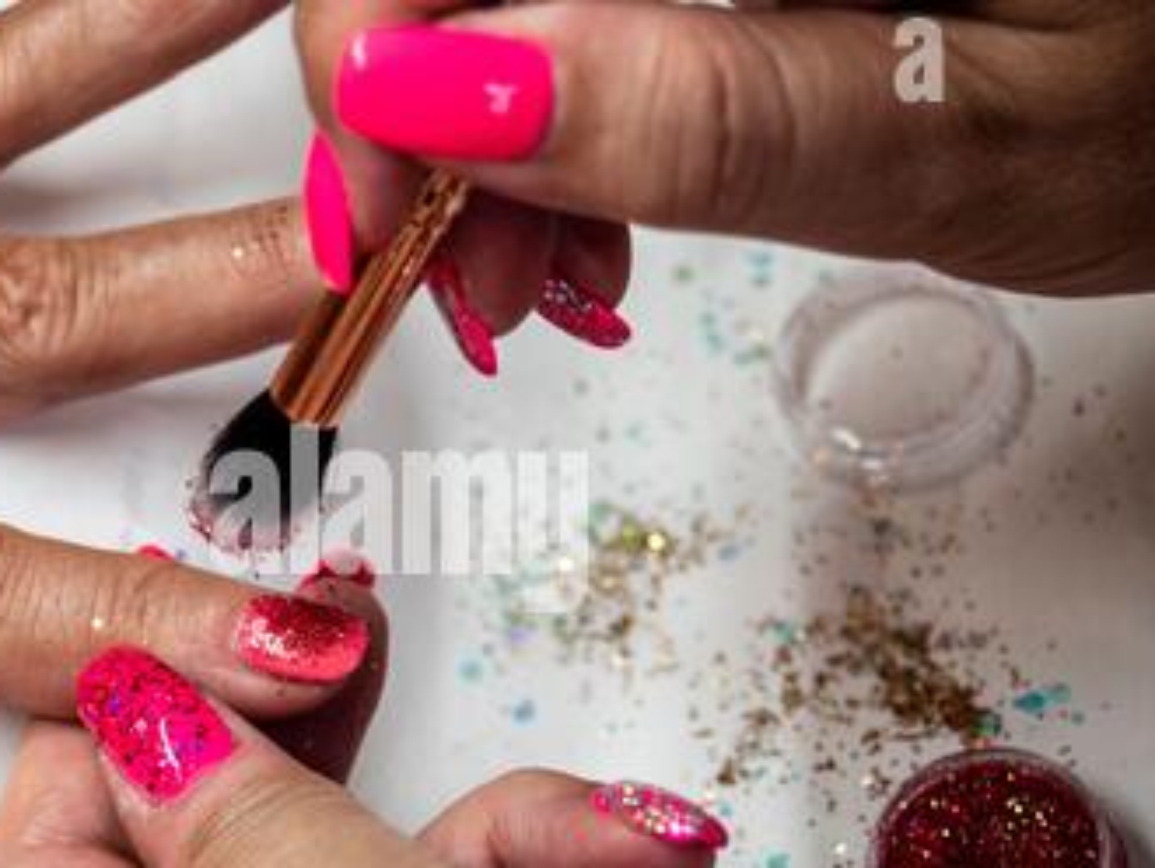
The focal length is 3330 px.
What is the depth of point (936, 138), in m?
0.300
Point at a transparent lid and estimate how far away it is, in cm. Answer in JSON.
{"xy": [901, 379], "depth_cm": 39.5}
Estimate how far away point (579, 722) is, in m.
0.377
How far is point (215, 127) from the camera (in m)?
0.411
